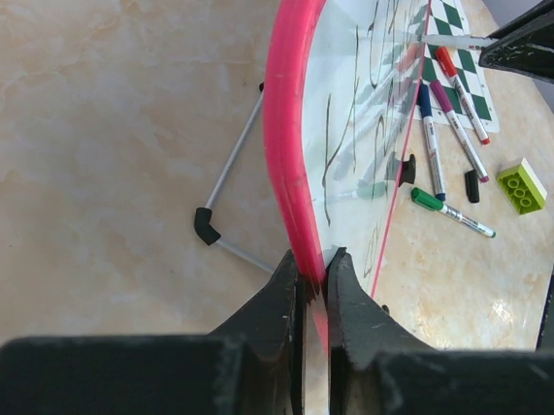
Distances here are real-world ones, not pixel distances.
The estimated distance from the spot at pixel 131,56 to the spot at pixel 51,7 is 53mm.
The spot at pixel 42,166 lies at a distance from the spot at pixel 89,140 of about 31mm.
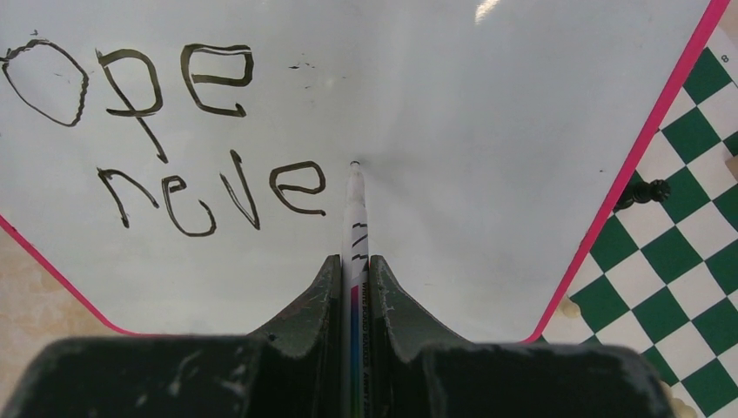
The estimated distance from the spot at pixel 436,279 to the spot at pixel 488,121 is 117mm.
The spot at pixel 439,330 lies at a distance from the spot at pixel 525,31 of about 118mm.
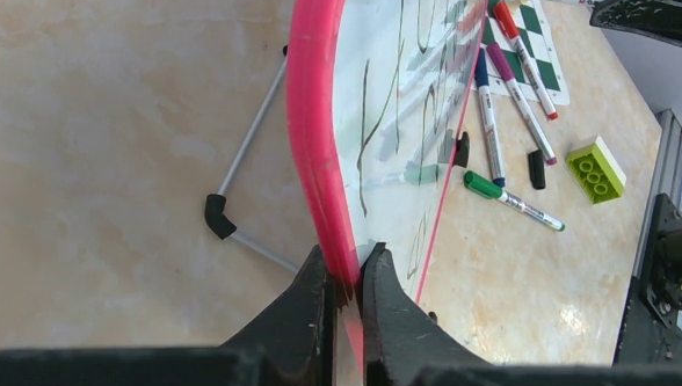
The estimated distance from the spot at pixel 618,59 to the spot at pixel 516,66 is 307mm.
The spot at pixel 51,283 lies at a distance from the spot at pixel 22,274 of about 12mm.
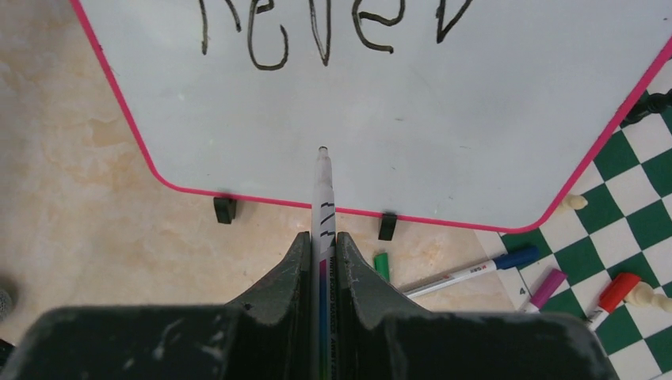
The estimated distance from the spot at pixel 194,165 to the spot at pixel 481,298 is 295mm.
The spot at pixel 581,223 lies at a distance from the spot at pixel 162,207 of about 411mm.
